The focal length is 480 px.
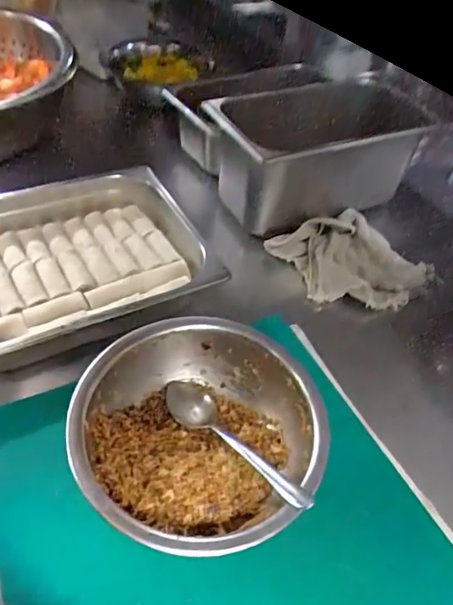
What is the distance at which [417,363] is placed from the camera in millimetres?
710

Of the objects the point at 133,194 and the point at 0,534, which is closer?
the point at 0,534

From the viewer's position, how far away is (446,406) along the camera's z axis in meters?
0.719

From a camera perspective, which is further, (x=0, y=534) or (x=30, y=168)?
(x=30, y=168)

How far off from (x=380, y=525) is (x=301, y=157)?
17.04 inches

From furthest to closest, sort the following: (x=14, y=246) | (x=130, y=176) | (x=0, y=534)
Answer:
(x=130, y=176)
(x=14, y=246)
(x=0, y=534)

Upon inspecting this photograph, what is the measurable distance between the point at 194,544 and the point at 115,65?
36.17 inches

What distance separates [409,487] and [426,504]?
0.020m

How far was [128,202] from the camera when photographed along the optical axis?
2.428 feet

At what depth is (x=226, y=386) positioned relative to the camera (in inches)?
19.69

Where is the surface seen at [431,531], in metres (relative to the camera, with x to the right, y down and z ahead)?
(0.191, 0.214, 0.450)

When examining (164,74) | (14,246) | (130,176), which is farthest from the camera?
(164,74)

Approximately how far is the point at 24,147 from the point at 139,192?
7.21 inches

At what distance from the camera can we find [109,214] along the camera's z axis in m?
0.686

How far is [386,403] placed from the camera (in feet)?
2.361

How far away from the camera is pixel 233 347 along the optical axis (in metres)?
0.480

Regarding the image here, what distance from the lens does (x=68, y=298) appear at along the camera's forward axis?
1.876 ft

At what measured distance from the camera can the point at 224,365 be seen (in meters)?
0.493

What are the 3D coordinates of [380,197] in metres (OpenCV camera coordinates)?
(0.252, -0.172, 0.791)

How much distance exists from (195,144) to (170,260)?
1.145 feet

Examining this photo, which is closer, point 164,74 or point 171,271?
point 171,271

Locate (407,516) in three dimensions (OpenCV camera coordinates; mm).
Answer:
(172, 204, 459)

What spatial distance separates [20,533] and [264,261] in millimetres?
485
